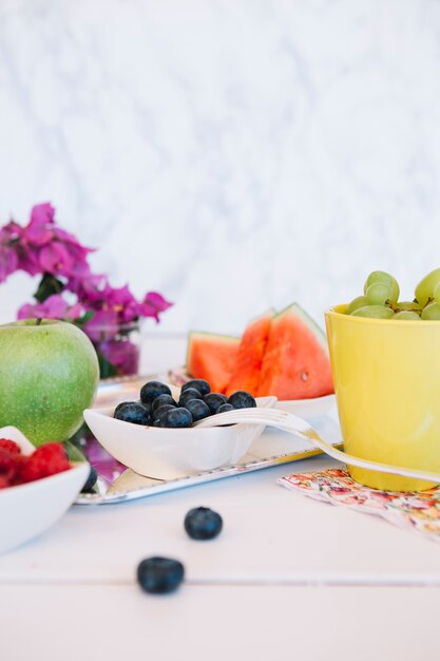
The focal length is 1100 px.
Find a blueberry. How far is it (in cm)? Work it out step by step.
Location: (159, 574)
Edges: (137, 575), (184, 573)
Span in pixels = sqrt((184 - 137)**2 + (575 - 573)**2) = 47 px
Physical span ~ 1.8 cm
Distance = focal length * physical span / span in pixels = 1100 * 1.8 / 47 = 42.1 cm
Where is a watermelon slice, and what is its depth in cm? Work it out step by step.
Location: (295, 358)
Edges: (294, 303), (297, 398)
Span in pixels = sqrt((297 - 294)**2 + (398 - 303)**2) = 95 px
Physical span ~ 5.8 cm
Distance = focal length * physical span / span in pixels = 1100 * 5.8 / 95 = 67.2 cm
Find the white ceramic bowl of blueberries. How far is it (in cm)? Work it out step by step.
Location: (171, 430)
Edges: (93, 432), (264, 426)
Span in pixels = sqrt((264 - 93)**2 + (432 - 426)**2) = 171 px
Physical span ~ 8.0 cm
Distance = focal length * physical span / span in pixels = 1100 * 8.0 / 171 = 51.5 cm
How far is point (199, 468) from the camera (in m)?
0.517
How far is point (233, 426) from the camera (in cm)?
51.4
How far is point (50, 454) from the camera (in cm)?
45.2
